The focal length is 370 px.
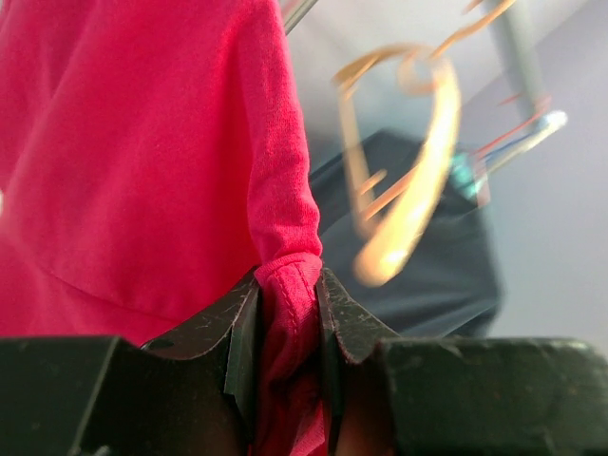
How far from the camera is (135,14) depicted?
0.14 metres

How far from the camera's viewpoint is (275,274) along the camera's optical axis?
0.11m

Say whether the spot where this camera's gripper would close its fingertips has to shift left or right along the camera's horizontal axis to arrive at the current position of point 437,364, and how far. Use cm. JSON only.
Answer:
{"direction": "right", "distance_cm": 1.7}

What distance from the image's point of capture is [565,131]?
67.7 cm

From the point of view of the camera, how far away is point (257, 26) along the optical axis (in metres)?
0.12

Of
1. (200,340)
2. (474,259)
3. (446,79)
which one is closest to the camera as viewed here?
(200,340)

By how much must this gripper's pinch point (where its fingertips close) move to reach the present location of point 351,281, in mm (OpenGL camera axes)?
(69, -52, -379)

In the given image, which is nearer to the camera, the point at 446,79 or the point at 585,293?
the point at 446,79

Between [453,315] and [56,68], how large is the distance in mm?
412

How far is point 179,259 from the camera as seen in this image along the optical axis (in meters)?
0.15

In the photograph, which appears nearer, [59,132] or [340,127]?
[59,132]

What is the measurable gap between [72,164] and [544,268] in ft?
2.42

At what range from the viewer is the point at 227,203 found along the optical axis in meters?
0.14

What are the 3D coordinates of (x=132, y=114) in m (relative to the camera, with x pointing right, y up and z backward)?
(-0.068, 0.046, -0.143)

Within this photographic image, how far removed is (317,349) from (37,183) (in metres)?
0.14

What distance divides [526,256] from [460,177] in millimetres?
274

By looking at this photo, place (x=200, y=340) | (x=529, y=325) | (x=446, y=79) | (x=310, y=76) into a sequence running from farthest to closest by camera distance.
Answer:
(x=529, y=325) > (x=310, y=76) > (x=446, y=79) > (x=200, y=340)

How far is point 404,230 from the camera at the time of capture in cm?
21.8

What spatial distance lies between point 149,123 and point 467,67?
75.9cm

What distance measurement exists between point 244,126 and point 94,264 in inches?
3.37

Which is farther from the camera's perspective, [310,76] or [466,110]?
[466,110]

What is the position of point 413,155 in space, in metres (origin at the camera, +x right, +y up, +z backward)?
(0.170, 0.124, -0.588)

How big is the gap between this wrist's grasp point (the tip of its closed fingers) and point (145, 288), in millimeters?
60

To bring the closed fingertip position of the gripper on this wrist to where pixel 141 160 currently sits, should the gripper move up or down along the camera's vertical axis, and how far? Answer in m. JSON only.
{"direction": "up", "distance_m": 0.044}

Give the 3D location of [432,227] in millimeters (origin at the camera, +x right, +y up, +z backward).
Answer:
(165, 8, -486)

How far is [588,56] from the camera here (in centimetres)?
67.6

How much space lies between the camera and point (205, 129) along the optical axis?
0.14 meters
